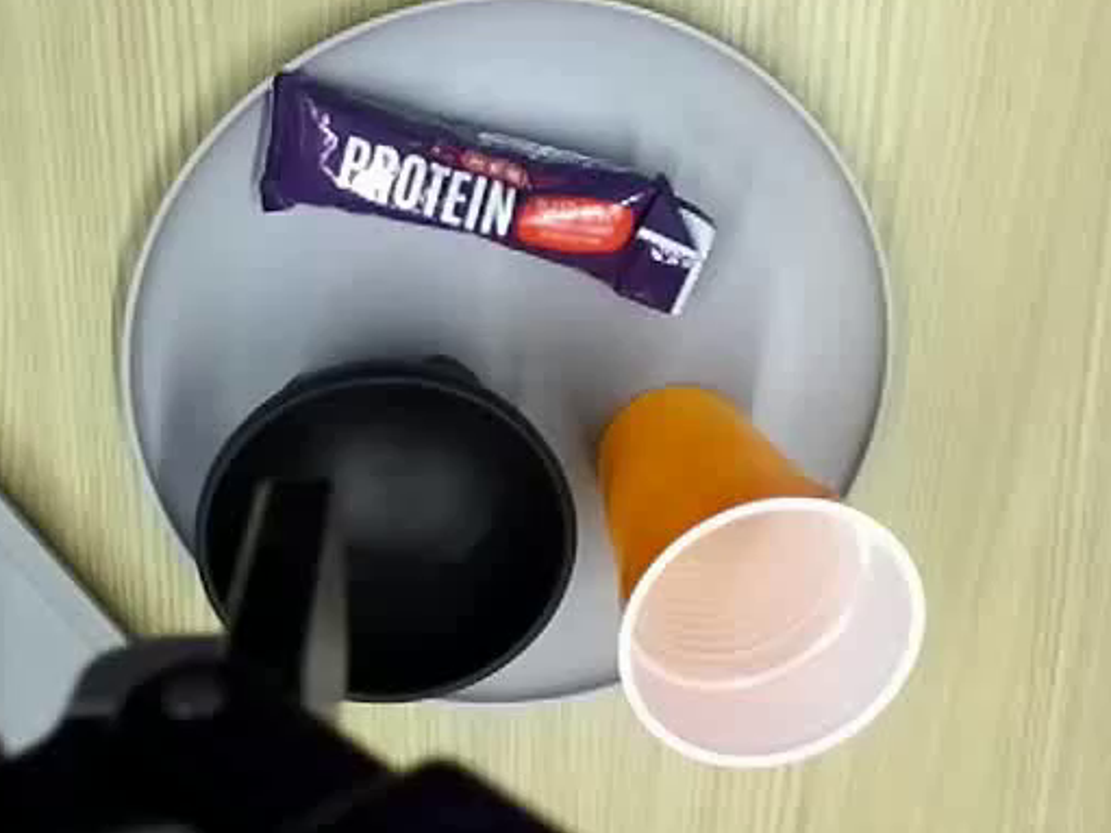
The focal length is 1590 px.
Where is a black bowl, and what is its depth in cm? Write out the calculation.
Pixel: (425, 549)
Edges: (242, 426), (547, 623)
Span in the image = sqrt((547 - 242)^2 + (623 - 426)^2) = 363 px
True span ≈ 11.9 cm
Distance from the camera = focal length * true span / span in the image = 1590 * 11.9 / 363 = 52.1 cm
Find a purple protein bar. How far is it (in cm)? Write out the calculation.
Pixel: (479, 194)
Edges: (261, 136), (707, 250)
Span in the image = sqrt((707 - 261)^2 + (250 - 136)^2) = 460 px
True span ≈ 15.0 cm
Distance from the camera = focal length * true span / span in the image = 1590 * 15.0 / 460 = 51.8 cm
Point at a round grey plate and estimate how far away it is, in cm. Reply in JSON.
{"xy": [783, 177], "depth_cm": 53.7}
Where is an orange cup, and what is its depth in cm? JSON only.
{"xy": [685, 459], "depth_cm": 51.6}
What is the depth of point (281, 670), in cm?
12.6
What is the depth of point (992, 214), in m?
0.55
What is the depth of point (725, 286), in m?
0.55
